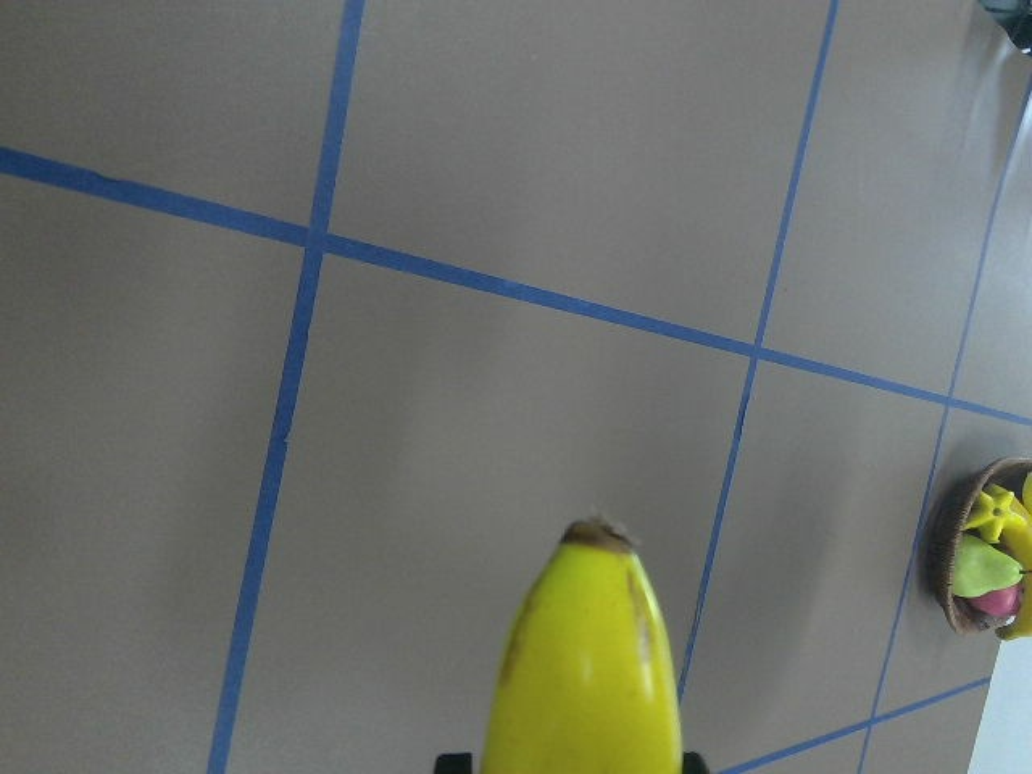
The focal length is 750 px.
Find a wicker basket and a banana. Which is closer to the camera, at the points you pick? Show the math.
Wicker basket: pixel (1008, 471), depth ≈ 97.3 cm
Banana: pixel (586, 697), depth ≈ 14.2 cm
Compare the depths: 14.2 < 97.3
Answer: banana
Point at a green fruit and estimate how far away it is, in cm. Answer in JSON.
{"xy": [984, 571], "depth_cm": 91.2}
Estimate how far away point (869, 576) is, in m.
0.824
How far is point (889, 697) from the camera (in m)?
0.916
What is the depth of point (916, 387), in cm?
81.6
